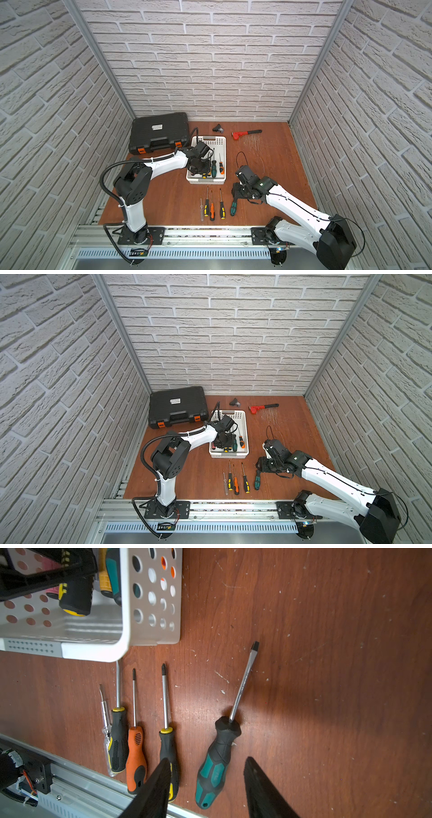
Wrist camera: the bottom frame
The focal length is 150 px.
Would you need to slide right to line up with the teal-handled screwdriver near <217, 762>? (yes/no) yes
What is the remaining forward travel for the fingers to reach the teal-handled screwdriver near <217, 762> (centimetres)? 3.8 cm
